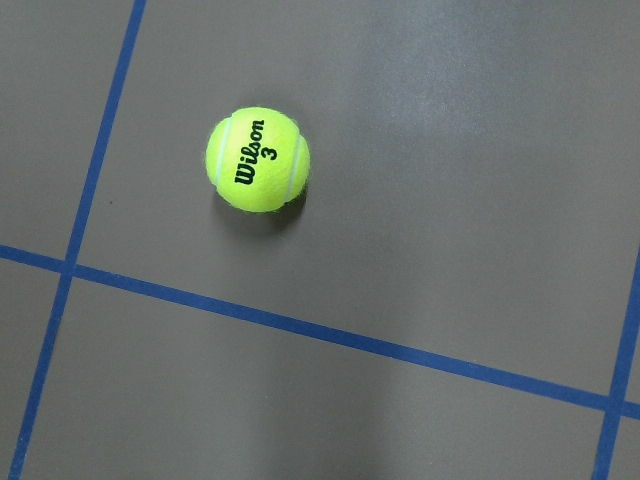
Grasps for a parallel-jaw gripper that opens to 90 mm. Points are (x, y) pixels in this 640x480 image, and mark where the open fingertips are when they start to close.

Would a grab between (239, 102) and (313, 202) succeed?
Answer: Yes

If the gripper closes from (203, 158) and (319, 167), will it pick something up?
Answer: Yes

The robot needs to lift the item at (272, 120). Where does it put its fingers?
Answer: [[216, 211], [307, 113]]

